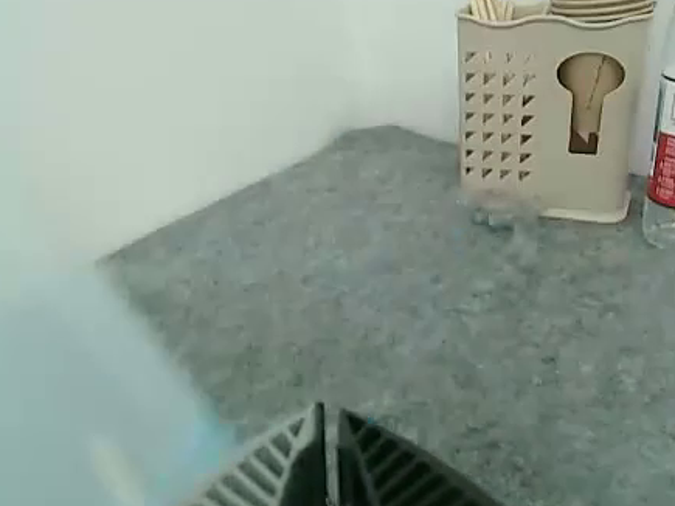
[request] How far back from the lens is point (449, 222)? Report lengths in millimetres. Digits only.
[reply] 524
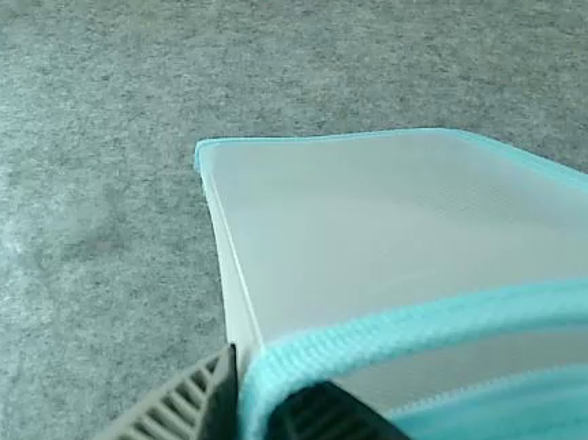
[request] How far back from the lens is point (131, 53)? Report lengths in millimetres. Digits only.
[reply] 348
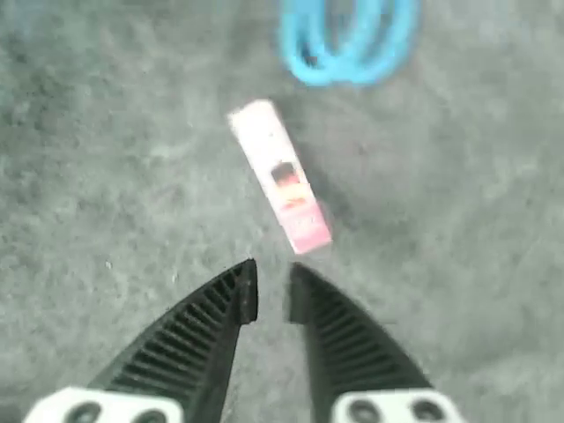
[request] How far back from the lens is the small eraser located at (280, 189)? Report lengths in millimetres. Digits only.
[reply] 157
